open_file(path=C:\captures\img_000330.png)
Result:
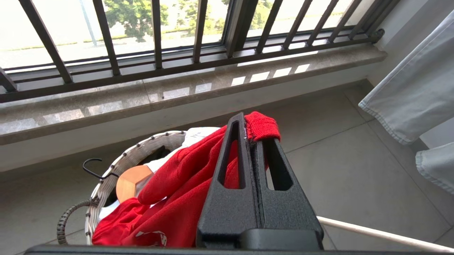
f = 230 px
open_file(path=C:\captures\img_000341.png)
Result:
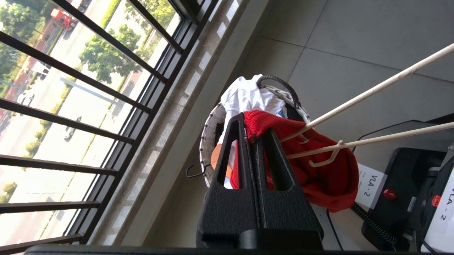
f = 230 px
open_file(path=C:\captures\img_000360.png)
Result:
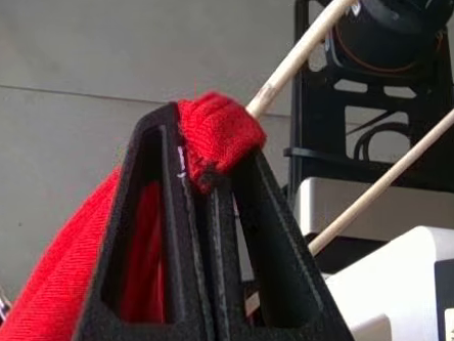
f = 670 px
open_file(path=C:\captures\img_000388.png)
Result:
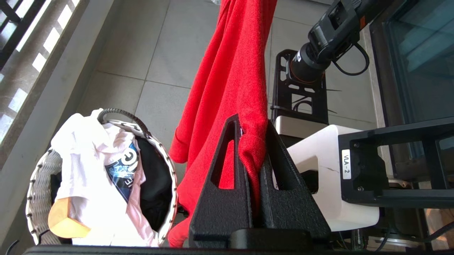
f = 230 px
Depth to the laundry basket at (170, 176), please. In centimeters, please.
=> about 63.9 cm
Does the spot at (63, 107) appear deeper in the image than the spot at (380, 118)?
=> no
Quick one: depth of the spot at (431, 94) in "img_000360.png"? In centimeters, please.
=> about 66.1 cm
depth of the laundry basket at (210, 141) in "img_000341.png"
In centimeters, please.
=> about 78.0 cm
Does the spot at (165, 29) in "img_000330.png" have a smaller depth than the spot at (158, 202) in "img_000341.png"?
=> yes
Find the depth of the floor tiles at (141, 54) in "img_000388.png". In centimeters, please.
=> about 115.0 cm
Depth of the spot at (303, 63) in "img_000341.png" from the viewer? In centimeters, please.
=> about 105.4 cm
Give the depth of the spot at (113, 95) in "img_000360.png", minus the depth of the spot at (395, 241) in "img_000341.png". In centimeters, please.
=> 59.4 cm
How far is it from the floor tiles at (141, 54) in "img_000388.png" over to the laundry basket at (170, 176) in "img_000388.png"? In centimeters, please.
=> about 77.2 cm
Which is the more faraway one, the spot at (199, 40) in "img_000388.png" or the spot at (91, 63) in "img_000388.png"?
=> the spot at (199, 40) in "img_000388.png"
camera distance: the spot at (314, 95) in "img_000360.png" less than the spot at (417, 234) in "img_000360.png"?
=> no
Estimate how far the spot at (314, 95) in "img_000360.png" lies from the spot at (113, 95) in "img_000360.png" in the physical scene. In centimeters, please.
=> about 57.8 cm
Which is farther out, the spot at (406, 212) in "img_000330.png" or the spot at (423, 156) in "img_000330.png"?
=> the spot at (406, 212) in "img_000330.png"
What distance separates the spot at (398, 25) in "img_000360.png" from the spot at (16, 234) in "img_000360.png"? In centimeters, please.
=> about 67.9 cm
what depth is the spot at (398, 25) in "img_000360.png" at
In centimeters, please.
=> about 58.5 cm
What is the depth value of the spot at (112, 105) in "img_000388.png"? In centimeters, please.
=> about 102.2 cm
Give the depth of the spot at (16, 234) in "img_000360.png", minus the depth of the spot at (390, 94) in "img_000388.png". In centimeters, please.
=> -24.5 cm
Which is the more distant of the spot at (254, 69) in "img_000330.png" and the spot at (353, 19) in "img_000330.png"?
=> the spot at (353, 19) in "img_000330.png"
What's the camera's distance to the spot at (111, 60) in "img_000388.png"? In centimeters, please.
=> about 110.6 cm
